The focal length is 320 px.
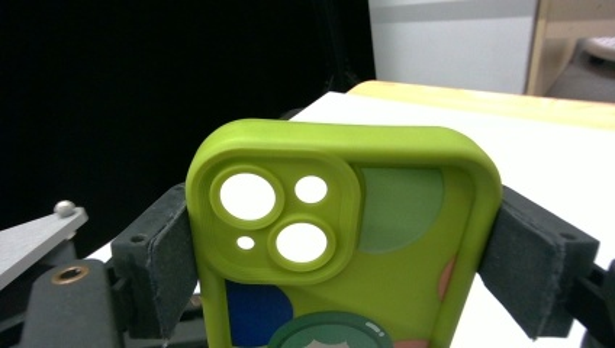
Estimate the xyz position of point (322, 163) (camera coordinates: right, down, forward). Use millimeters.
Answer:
(4, -3, 72)

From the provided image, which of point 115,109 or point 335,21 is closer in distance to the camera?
point 115,109

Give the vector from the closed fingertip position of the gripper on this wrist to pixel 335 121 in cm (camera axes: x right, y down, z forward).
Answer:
(3.7, -9.0, 36.8)

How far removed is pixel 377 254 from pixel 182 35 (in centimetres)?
113.7

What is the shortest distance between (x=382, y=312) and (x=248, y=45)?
130.3cm

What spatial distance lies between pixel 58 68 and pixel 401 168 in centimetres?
100.4

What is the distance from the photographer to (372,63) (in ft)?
4.743

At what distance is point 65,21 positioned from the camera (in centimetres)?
78.0

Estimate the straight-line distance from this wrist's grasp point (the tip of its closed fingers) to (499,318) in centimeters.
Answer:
17.6

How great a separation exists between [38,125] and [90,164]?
15.6 centimetres

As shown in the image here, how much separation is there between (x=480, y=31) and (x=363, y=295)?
1.516 metres

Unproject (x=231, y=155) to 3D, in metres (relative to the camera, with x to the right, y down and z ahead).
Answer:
(-0.016, -0.004, 0.069)

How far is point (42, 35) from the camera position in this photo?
75.4cm

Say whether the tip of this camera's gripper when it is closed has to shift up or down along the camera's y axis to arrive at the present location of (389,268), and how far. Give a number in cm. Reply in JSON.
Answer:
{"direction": "down", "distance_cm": 1.7}

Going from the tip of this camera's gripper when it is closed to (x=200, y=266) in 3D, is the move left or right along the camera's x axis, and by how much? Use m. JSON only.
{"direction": "left", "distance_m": 0.037}

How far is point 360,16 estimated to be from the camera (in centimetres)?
134.3

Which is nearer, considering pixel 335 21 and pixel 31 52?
pixel 31 52

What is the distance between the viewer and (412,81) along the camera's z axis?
164.9 cm

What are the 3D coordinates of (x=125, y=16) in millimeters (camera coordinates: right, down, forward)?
(-508, -445, 880)

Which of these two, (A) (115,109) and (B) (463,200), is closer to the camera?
(B) (463,200)

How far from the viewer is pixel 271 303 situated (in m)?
0.089

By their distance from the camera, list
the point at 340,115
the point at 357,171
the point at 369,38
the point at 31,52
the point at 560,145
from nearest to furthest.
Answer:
the point at 357,171, the point at 560,145, the point at 340,115, the point at 31,52, the point at 369,38

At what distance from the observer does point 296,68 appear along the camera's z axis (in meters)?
1.460

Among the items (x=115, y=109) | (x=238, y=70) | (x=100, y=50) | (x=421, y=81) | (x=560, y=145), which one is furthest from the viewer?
(x=421, y=81)

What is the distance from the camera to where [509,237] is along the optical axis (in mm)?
75

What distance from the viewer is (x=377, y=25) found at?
1.589m
